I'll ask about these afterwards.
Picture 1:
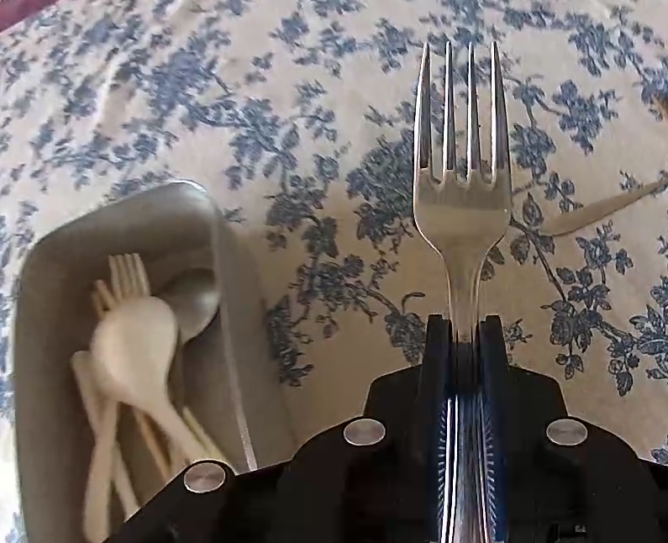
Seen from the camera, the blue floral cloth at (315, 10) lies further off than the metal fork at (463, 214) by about 23.4 cm.
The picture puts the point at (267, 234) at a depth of 27.6 cm.
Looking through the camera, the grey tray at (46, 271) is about 25.1 cm away.
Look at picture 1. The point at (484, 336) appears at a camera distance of 11.0 cm.
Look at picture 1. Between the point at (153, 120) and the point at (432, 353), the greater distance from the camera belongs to the point at (153, 120).
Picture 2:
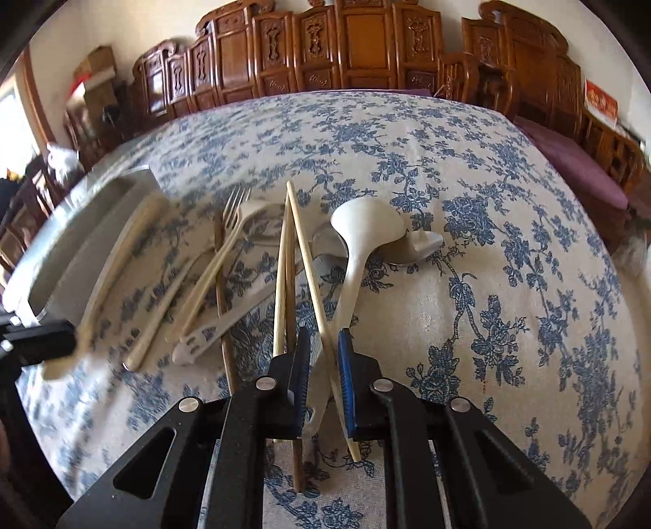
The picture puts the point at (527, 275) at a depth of 14.2 cm.
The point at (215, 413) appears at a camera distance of 6.9 cm.
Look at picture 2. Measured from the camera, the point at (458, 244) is 16.6 cm away.
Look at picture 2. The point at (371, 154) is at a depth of 25.9 cm.
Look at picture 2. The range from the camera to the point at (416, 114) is 34.7 cm.
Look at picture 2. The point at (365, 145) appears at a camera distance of 26.8 cm.
